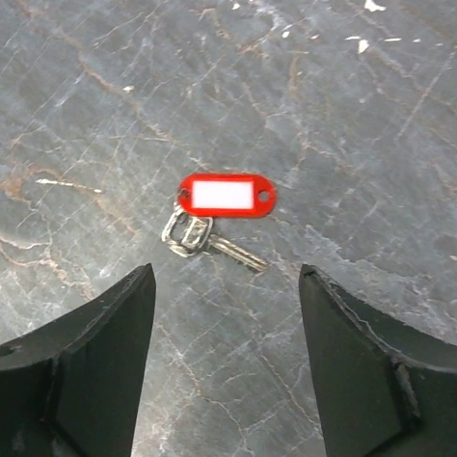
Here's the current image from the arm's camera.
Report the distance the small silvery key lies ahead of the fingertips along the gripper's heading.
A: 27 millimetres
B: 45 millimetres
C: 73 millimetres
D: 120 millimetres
B

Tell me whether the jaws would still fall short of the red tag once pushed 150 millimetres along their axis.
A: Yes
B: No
B

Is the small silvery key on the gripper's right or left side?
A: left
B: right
A

